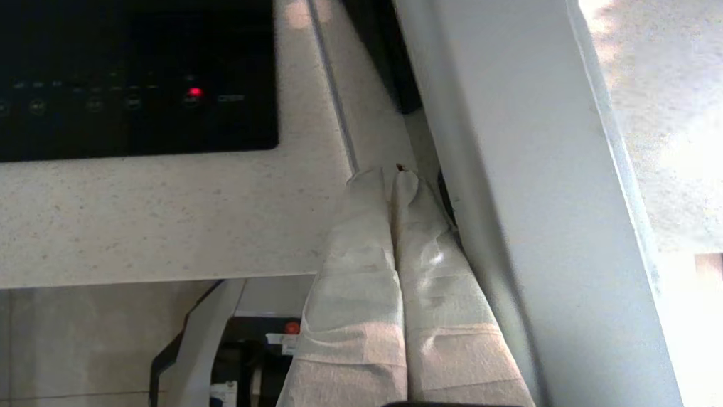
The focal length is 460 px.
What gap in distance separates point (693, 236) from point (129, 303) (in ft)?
4.169

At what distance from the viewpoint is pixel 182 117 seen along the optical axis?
13.67 inches

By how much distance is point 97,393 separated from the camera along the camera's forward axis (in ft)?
3.980

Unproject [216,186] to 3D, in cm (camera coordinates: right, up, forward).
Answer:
(-11.2, 1.3, 34.7)

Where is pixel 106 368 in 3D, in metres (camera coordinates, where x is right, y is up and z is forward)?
(-0.702, -0.455, 1.218)

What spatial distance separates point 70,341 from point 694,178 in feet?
4.657

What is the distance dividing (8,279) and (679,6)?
579 mm

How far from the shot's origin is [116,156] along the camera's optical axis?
344 mm

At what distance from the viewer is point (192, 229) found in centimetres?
34.5

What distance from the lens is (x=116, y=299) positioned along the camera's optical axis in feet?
4.024

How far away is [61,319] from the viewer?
3.995ft

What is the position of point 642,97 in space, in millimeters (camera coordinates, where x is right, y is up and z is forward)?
(227, 86, 380)

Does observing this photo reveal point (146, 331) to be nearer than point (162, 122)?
No

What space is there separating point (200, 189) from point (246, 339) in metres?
0.727

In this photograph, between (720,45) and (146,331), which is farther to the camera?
(146,331)

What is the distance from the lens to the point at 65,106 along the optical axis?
34.4 cm

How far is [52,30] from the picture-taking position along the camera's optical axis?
1.137 feet

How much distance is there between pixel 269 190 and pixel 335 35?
0.129 m

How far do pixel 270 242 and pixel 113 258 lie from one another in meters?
0.121

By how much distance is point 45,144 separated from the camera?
1.120 feet
